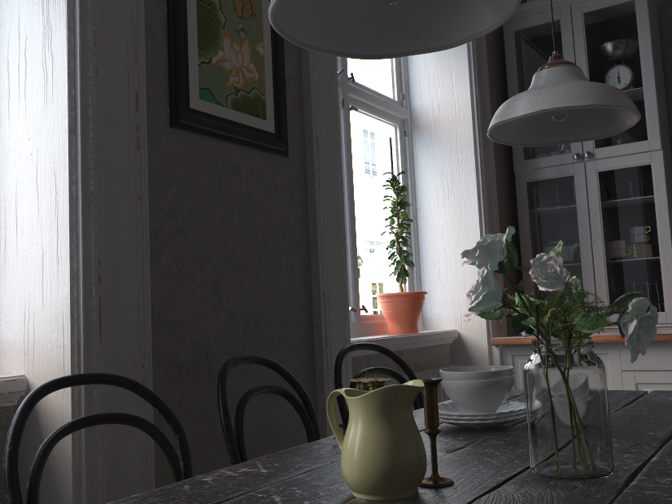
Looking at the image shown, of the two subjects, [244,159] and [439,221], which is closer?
[244,159]

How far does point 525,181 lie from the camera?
13.5 ft

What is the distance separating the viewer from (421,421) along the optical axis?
72.4 inches

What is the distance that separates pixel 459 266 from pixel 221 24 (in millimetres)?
2085

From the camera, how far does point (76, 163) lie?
1695 mm

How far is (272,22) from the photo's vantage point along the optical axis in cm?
109

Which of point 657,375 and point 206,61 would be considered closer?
point 206,61

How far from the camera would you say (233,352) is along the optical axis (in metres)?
2.10

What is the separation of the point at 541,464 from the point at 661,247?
291 cm

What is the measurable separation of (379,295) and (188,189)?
5.45 feet

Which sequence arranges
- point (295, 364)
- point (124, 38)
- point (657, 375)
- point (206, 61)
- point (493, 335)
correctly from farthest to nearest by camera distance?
point (493, 335), point (657, 375), point (295, 364), point (206, 61), point (124, 38)

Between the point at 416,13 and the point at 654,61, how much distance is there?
3044 millimetres

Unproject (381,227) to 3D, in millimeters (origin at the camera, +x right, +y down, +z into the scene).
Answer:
(705, -374, 11018)

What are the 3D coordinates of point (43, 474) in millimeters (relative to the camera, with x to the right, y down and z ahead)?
(-670, 509, 1675)

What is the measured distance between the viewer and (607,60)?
3898 millimetres

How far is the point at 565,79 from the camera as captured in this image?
1.76 m

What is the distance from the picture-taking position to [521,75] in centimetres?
416

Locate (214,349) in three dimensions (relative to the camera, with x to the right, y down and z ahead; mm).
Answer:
(-341, 274, 2034)

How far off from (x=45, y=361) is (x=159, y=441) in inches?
14.7

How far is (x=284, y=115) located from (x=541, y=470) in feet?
5.10

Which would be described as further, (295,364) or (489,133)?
(295,364)

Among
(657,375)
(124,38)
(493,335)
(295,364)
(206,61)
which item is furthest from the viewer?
(493,335)

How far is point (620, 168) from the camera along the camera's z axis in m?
3.83
